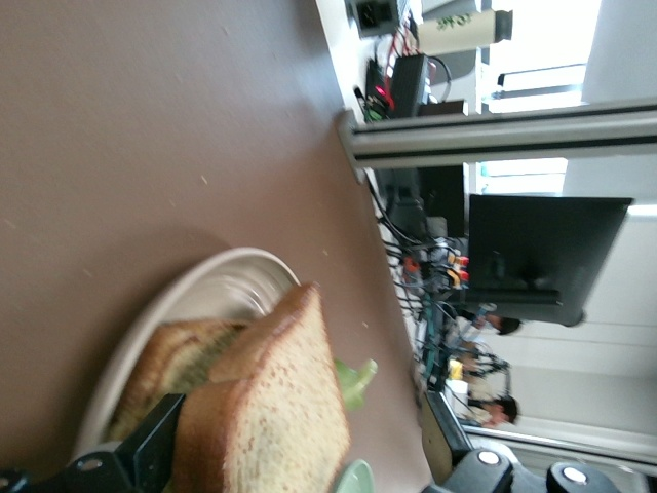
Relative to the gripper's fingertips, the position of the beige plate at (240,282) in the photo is higher.
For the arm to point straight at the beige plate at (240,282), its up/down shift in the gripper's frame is 0.036 metres up.
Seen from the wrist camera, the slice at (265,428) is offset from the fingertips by 0.017 metres to the left.
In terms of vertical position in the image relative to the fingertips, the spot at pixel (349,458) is further down.
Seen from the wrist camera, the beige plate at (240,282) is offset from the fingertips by 0.045 metres to the left.
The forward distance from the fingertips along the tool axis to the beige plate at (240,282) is 0.080 metres.
